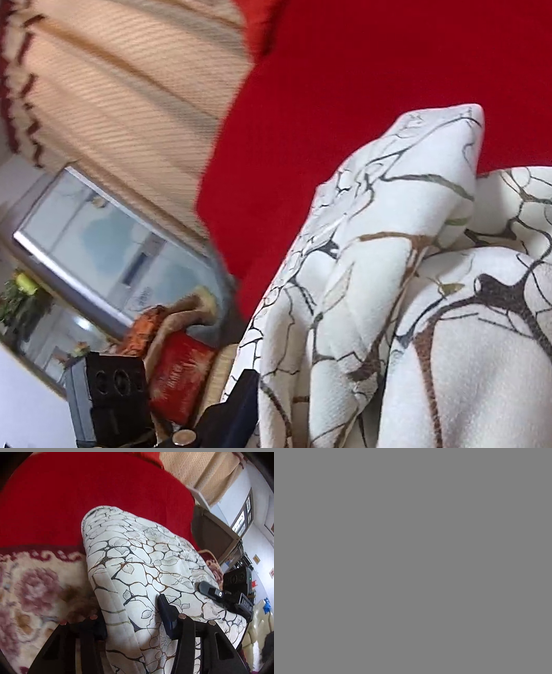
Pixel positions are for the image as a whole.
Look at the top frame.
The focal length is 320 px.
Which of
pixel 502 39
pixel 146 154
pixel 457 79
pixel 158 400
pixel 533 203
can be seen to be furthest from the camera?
pixel 146 154

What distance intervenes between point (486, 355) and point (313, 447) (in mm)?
53

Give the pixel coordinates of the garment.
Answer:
(484, 340)

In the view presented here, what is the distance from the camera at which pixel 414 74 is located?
1.244 feet

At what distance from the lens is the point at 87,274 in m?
1.349

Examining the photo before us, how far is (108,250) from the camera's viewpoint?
1.428 m

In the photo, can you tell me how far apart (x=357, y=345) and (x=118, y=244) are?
5.243 ft

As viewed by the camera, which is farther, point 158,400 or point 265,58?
point 158,400

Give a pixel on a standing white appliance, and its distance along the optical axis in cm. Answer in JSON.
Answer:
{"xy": [111, 247], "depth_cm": 143.8}

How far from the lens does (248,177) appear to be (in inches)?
31.79

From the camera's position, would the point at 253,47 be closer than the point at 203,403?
Yes

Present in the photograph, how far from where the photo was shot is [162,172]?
1351 millimetres

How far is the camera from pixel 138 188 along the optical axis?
1.481 meters

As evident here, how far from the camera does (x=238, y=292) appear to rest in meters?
1.031

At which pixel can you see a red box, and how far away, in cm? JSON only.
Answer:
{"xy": [178, 382], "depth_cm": 93.6}

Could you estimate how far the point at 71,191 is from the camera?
4.803ft

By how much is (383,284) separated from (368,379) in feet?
0.085

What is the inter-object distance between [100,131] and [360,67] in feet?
4.234

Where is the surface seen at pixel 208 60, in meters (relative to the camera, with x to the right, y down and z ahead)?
(-0.237, -0.533, 0.925)

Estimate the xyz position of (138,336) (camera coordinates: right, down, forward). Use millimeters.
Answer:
(-479, 349, 971)
